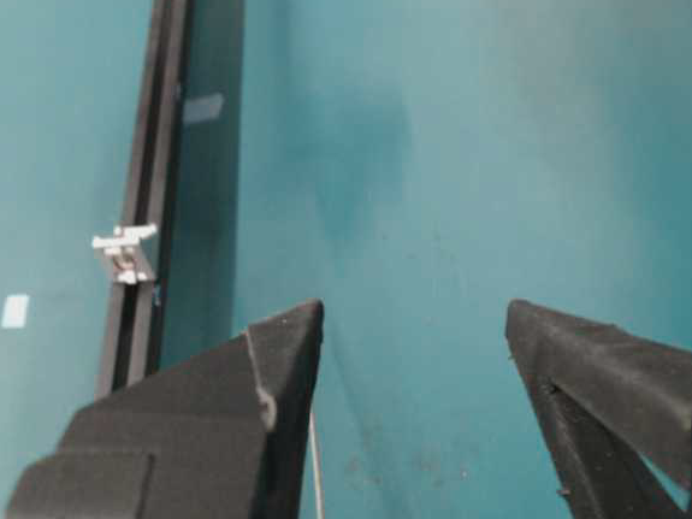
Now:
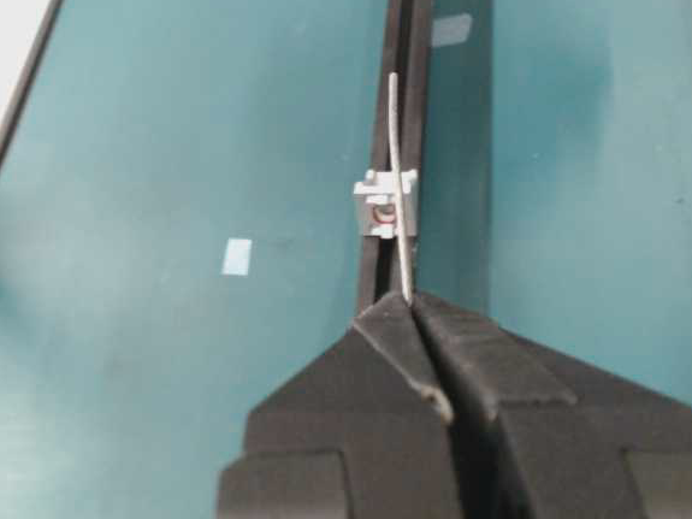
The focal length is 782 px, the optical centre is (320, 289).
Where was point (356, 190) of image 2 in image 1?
[95, 244]
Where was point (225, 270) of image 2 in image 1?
[4, 324]
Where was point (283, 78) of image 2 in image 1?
[59, 155]
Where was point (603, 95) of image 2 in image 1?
[326, 158]
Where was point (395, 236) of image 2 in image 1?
[138, 281]
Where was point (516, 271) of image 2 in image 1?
[253, 305]
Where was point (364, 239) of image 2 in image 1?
[112, 285]
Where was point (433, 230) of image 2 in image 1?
[183, 279]
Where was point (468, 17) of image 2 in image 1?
[220, 96]
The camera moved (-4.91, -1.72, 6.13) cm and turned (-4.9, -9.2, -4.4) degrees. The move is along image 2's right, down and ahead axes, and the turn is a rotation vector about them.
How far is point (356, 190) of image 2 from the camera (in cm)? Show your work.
Match in image 1: (95, 244)
Lens distortion: small
Corrected for the turn = (95, 244) rotated by (4.9, 9.2, 4.4) degrees = (231, 167)
Disparity in x = 231 - 356 = -125 px
Pixels from centre = 231 - 320 = -89 px
Depth = (focal length * move right - pixels from centre * move ahead) / disparity = (782 * (-4.91) - (-89) * 6.13) / (-125) = (-3839.62 - (-545.57)) / (-125) = -3294.05 / (-125) = 26.4 cm
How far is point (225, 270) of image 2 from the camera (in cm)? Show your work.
Match in image 1: (4, 324)
Lens distortion: small
Corrected for the turn = (4, 324) rotated by (4.9, 9.2, 4.4) degrees = (143, 238)
Disparity in x = 143 - 225 = -82 px
Pixels from centre = 143 - 320 = -177 px
Depth = (focal length * move right - pixels from centre * move ahead) / disparity = (782 * (-4.91) - (-177) * 6.13) / (-82) = (-3839.62 - (-1085.01)) / (-82) = -2754.61 / (-82) = 33.6 cm
